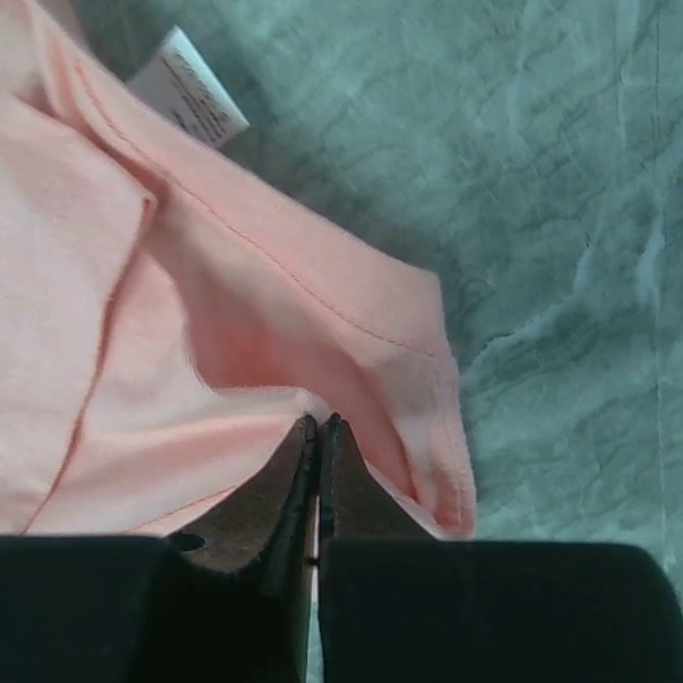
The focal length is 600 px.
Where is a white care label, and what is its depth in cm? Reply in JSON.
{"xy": [174, 84], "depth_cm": 14.2}
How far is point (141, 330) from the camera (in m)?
0.166
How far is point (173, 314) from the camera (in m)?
0.162
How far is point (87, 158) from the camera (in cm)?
14.7
